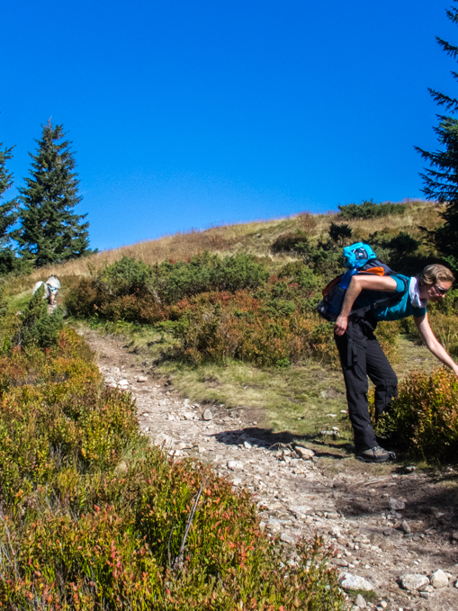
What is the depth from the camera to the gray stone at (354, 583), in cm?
267.0
